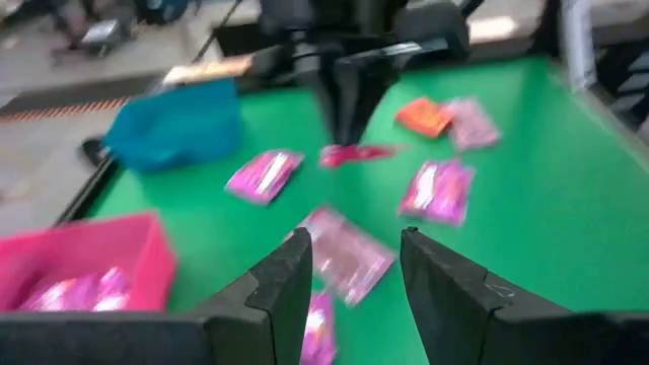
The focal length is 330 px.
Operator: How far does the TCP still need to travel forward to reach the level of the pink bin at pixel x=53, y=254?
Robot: 216 millimeters along the approach axis.
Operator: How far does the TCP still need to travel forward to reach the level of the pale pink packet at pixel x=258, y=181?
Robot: 311 millimeters along the approach axis.
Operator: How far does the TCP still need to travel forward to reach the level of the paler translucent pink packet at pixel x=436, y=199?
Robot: 243 millimeters along the approach axis.
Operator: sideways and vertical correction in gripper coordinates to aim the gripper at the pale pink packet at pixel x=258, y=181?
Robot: The in-plane displacement from the gripper axis to the pale pink packet at pixel x=258, y=181 amounts to 102 millimeters to the left and 88 millimeters down.
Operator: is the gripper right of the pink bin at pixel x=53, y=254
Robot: Yes.
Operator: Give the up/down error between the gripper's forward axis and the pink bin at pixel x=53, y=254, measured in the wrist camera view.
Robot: Jog 141 millimeters down.
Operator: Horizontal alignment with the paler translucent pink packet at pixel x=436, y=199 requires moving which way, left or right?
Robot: For the paler translucent pink packet at pixel x=436, y=199, it's right.
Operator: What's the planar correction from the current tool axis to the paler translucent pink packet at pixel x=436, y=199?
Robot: The sideways and vertical offset from the gripper's axis to the paler translucent pink packet at pixel x=436, y=199 is 111 millimeters to the right and 84 millimeters down.
